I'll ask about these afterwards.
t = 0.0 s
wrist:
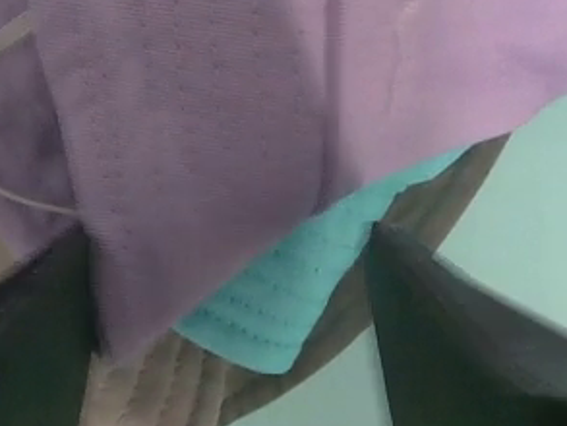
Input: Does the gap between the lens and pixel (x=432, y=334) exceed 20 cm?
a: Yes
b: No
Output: b
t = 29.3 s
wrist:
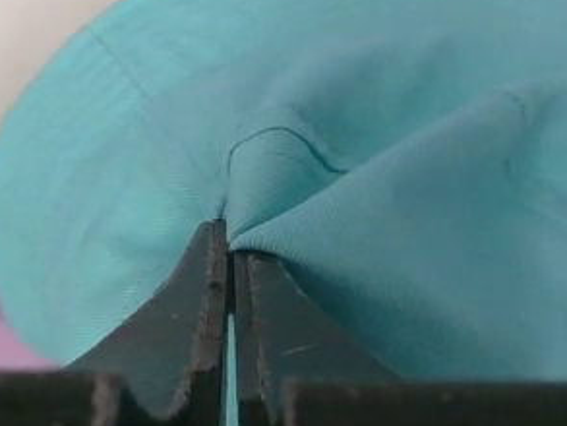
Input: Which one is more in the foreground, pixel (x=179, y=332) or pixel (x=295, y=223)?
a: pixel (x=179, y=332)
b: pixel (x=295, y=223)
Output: a
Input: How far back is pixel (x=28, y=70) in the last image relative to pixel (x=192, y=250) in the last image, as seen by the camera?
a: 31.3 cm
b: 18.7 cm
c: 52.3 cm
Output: c
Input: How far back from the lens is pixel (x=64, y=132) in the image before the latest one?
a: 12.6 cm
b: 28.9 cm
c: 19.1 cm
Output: a
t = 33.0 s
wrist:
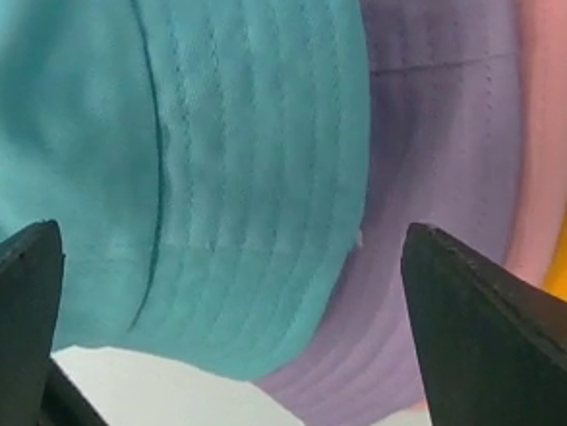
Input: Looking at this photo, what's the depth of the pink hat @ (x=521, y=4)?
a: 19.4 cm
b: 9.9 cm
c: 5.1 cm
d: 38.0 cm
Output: a
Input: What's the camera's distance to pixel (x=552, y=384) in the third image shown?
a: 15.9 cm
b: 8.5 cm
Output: b
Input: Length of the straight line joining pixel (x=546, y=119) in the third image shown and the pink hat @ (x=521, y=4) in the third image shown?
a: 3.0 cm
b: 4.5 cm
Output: a
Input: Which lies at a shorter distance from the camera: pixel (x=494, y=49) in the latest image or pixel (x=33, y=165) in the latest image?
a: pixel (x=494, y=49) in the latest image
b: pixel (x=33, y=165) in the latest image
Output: b
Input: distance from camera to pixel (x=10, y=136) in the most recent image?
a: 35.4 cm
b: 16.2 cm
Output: b
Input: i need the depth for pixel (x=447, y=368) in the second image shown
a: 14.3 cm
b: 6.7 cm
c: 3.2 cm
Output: a
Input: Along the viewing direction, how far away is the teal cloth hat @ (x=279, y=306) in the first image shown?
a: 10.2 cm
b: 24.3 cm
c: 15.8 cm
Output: c
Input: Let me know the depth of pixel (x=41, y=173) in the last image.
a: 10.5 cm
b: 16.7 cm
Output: b
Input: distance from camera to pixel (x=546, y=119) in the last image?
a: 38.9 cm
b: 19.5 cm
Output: b
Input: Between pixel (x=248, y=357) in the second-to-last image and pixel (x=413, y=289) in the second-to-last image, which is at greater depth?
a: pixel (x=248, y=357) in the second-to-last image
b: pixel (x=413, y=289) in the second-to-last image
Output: b
